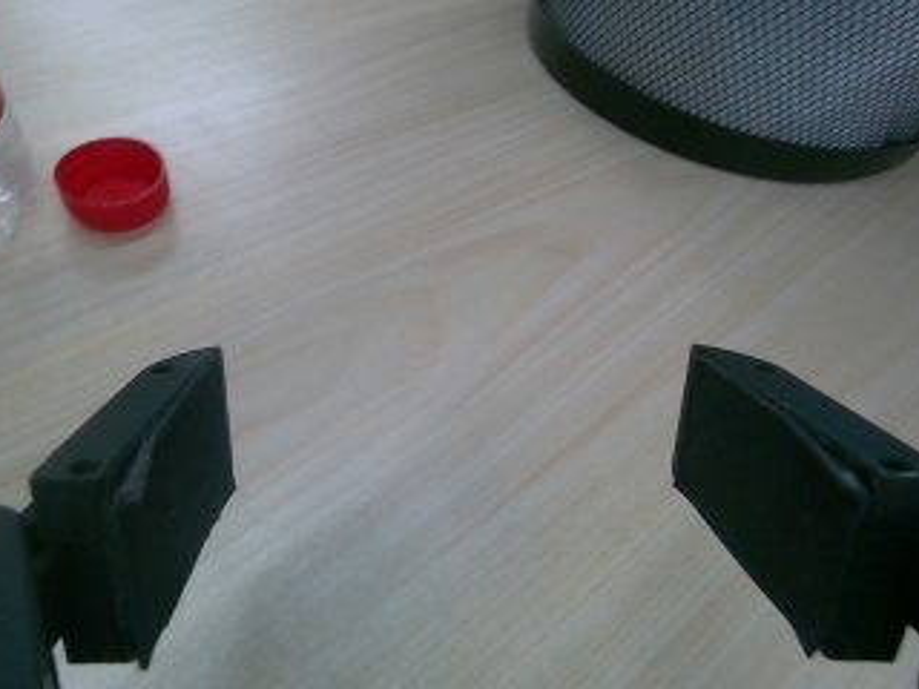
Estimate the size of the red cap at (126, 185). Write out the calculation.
Actual size ≈ 3.5 cm
Edges: (58, 185), (168, 185)
Size in the image = 168 − 58 = 110 px
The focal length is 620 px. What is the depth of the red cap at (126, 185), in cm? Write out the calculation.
Depth = focal length × actual size / size in the image = 620 × 3.5 / 110 = 19.7 cm
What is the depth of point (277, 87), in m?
0.24
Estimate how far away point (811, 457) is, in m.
0.07
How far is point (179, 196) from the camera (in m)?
0.20
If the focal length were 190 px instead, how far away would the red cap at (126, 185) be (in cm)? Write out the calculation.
Depth = focal length × actual size / size in the image = 190 × 3.5 / 110 = 6.0 cm
